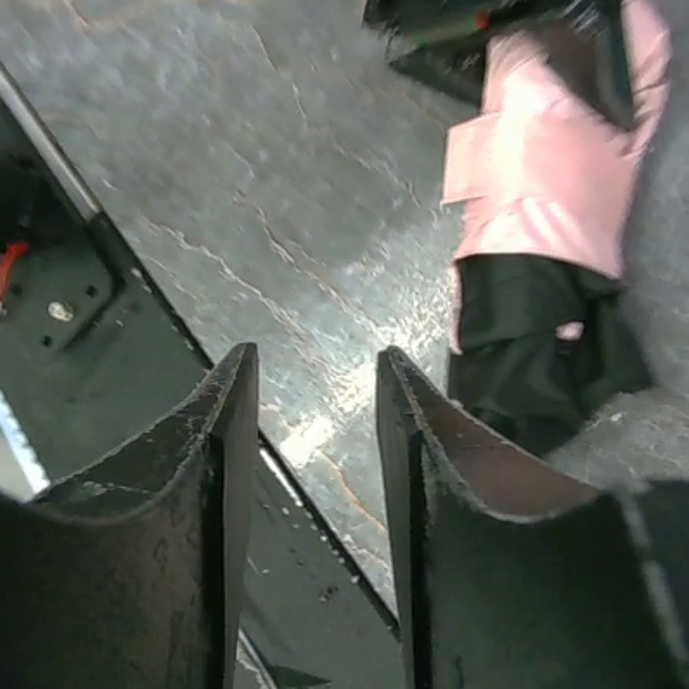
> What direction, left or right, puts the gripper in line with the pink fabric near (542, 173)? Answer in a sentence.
From the hand's current position, the pink fabric is to the right.
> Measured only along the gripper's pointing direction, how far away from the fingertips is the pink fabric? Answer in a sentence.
Along the tool axis, the pink fabric sits beyond the tool tip by 89 millimetres.
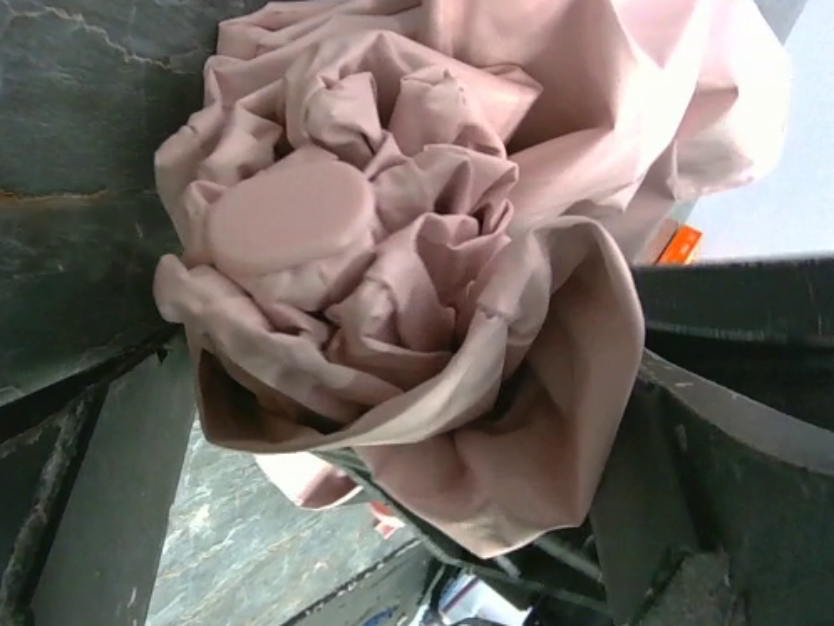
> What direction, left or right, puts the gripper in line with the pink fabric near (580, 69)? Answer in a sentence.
From the hand's current position, the pink fabric is to the right.
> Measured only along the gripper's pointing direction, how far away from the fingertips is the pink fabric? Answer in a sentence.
Along the tool axis, the pink fabric sits beyond the tool tip by 19 millimetres.
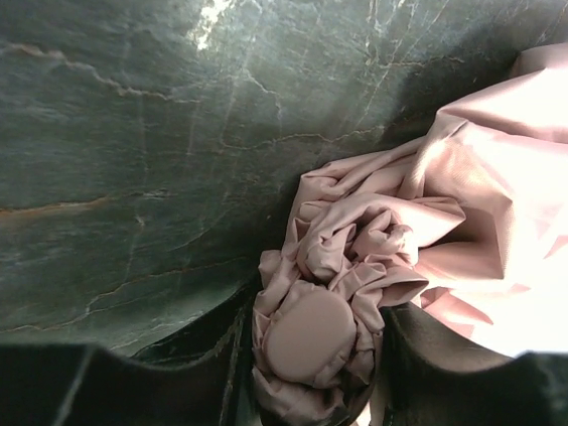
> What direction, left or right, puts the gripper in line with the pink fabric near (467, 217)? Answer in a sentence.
From the hand's current position, the pink fabric is to the right.
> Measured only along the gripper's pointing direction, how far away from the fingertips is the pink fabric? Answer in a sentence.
Along the tool axis, the pink fabric sits beyond the tool tip by 7 millimetres.
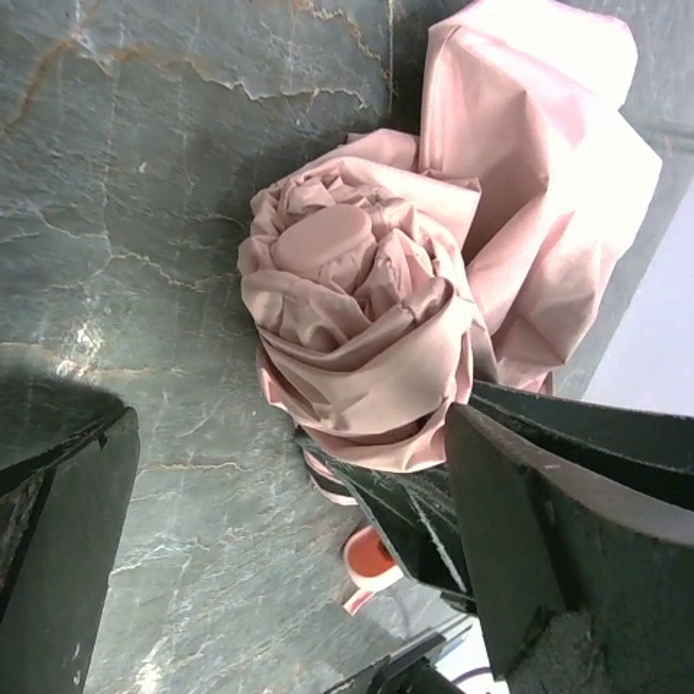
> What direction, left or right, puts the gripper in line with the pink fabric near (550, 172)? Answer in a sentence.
From the hand's current position, the pink fabric is to the right.
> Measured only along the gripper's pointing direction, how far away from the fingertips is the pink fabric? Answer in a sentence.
Along the tool axis, the pink fabric sits beyond the tool tip by 60 millimetres.
